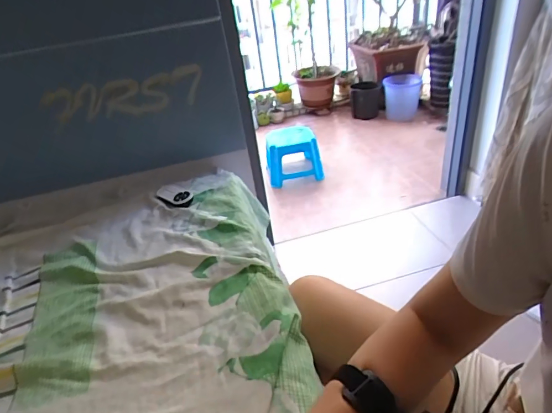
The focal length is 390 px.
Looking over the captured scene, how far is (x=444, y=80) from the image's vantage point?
1910mm

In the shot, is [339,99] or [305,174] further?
[339,99]

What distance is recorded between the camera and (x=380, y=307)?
636 millimetres

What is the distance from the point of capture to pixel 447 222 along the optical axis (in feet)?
4.560

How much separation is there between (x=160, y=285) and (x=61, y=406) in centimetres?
19.7

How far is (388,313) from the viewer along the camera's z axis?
2.069 feet

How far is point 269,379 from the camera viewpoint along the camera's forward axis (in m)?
0.440

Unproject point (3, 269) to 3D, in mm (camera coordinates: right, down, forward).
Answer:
(-480, 111, 679)

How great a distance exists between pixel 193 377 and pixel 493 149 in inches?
45.54

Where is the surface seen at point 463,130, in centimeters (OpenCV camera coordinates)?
(67.4, -27.6, 139.0)

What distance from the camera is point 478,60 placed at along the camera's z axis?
1265mm

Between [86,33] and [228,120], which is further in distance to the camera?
[86,33]

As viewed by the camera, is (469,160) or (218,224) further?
(469,160)

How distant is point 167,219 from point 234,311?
0.288m

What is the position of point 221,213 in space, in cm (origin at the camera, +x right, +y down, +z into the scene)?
(-10.6, 1.3, 75.1)

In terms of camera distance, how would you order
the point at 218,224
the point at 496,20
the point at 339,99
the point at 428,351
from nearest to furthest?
the point at 428,351
the point at 218,224
the point at 496,20
the point at 339,99

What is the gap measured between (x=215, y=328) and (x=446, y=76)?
1847 mm

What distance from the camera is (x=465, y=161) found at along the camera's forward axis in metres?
1.402

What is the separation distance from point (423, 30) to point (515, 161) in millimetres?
1980

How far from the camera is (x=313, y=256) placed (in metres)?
1.405

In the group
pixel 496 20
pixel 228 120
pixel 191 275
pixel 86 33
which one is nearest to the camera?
pixel 191 275

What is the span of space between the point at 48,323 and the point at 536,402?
618mm

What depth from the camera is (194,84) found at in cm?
82.5
